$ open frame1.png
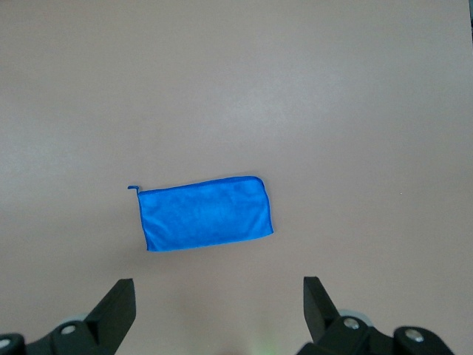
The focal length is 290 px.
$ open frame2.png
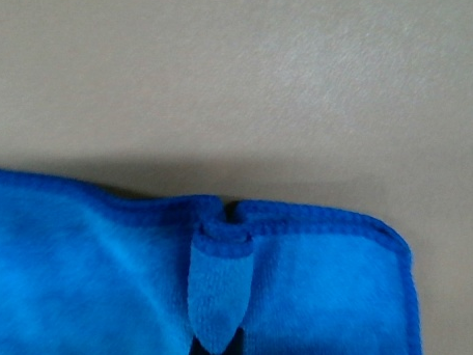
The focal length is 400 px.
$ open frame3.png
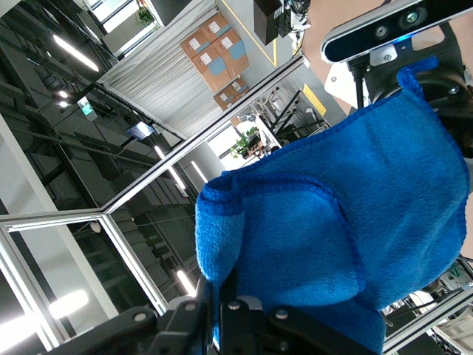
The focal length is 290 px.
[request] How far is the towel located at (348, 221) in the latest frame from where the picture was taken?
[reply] 14.6cm.
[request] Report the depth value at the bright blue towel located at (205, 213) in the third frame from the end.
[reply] 66.4cm.
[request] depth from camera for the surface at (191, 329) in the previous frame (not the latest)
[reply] 14.7cm.
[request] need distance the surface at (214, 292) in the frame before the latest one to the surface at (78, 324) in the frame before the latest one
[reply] 6.0cm.
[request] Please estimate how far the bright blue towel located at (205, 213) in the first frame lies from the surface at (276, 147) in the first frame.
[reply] 22.3cm.
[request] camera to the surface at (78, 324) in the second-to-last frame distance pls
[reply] 15.4cm.
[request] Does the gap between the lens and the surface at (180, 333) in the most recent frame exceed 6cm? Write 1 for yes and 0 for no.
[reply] 1
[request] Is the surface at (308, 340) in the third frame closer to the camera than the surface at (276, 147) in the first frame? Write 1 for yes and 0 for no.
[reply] 1
